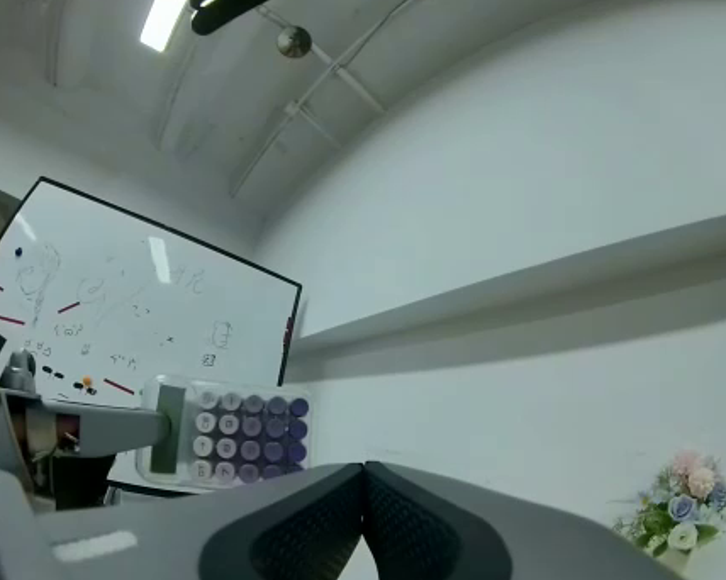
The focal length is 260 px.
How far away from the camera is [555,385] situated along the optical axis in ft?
1.532

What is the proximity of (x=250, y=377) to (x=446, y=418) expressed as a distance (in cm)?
67.1

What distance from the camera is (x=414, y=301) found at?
2.226 ft

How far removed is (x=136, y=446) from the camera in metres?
0.118

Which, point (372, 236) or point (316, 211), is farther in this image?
point (316, 211)

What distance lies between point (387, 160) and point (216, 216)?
187.0 cm

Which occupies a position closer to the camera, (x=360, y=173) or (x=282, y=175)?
(x=360, y=173)

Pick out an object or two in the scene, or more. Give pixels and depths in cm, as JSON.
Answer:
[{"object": "calculator", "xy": [246, 433], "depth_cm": 17.2}]

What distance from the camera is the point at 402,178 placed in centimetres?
101.5

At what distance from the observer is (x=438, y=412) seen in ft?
2.086

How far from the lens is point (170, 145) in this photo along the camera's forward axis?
78.19 inches

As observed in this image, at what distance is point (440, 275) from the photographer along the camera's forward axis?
0.655m

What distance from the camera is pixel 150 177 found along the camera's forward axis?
75.94 inches

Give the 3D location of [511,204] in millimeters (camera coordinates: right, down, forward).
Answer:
(369, -226, 592)

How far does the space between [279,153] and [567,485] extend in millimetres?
2520

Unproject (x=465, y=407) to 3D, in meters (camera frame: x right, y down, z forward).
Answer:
(0.271, 0.301, 0.592)

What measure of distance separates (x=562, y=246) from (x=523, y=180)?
242 mm

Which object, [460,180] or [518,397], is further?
[460,180]
